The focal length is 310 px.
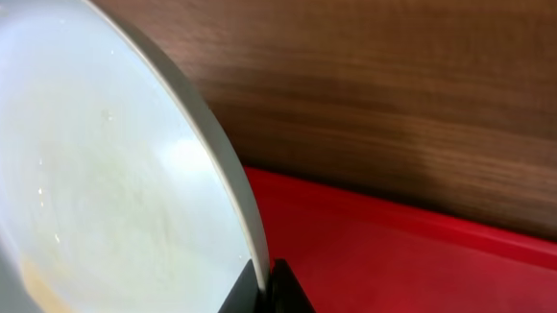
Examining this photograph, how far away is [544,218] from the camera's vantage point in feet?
0.484

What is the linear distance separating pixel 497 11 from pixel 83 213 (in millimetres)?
210

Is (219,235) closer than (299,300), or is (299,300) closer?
(299,300)

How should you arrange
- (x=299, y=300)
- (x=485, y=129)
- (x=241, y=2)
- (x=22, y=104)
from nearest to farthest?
(x=299, y=300)
(x=22, y=104)
(x=485, y=129)
(x=241, y=2)

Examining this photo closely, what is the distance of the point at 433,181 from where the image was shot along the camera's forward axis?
0.158m

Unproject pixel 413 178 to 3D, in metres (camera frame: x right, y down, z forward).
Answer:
(0.068, 0.011, 0.160)

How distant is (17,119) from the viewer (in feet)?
0.446

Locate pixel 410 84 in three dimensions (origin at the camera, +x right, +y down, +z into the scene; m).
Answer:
(0.066, -0.036, 0.157)

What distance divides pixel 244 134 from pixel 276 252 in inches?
2.74

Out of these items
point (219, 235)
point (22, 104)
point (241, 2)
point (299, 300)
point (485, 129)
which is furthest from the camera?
point (241, 2)

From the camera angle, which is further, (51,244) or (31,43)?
(51,244)

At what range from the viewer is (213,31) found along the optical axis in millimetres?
180

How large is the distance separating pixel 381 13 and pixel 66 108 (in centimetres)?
15.1

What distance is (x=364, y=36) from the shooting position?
0.160m

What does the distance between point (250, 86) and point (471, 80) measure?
0.111 meters

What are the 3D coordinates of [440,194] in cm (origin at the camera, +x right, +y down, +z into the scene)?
(8.0, 1.9, 15.7)

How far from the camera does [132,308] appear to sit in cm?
13.6

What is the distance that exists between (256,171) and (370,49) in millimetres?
87

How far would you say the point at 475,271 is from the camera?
0.154 meters

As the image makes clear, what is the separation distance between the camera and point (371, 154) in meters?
0.164

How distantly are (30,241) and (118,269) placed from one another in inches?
2.38

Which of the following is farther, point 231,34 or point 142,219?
point 231,34

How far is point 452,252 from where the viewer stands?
0.511ft
